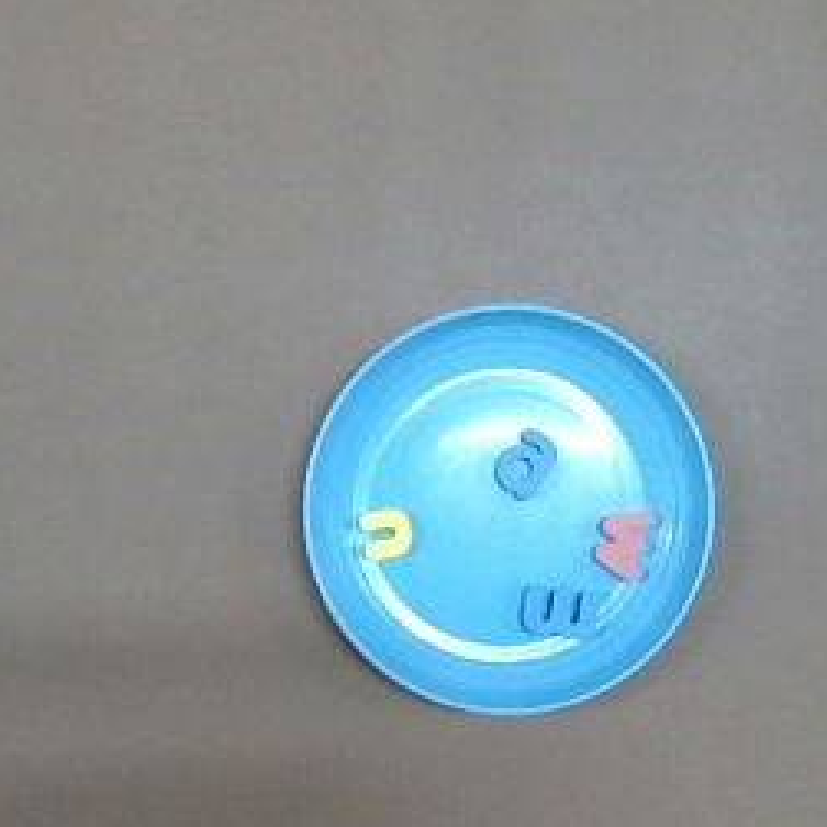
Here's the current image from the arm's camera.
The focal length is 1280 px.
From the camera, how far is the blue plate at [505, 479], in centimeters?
63.0
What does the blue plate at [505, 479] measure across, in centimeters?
19.7
